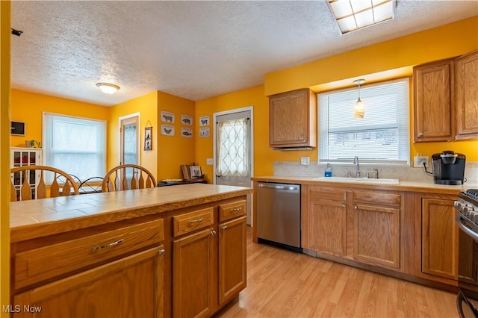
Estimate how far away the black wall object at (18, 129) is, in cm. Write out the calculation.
Opposite edges: (10, 128), (25, 128)
Actual size: about 26.7 cm
Apparent size = 25 - 10 = 15 px
Focal length: about 220 px
Distance from the camera = focal length * actual size / apparent size = 220 * 26.7 / 15 = 391.6 cm
